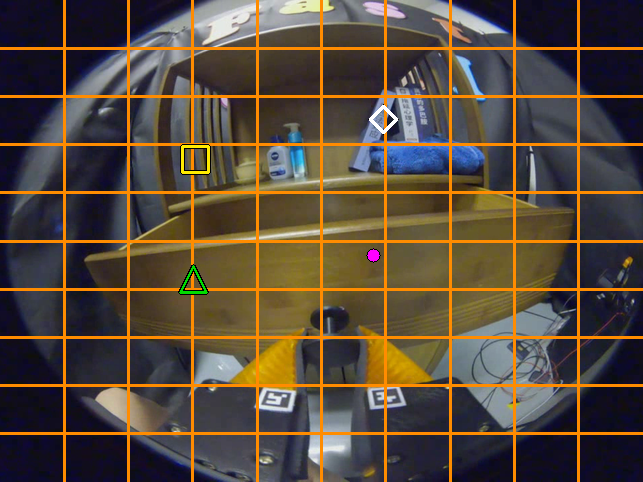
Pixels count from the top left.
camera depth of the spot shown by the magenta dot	13 centimeters
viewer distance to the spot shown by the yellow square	42 centimeters
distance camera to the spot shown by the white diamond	41 centimeters
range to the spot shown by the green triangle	15 centimeters
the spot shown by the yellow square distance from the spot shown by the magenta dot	50 centimeters
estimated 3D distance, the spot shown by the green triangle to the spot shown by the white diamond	49 centimeters
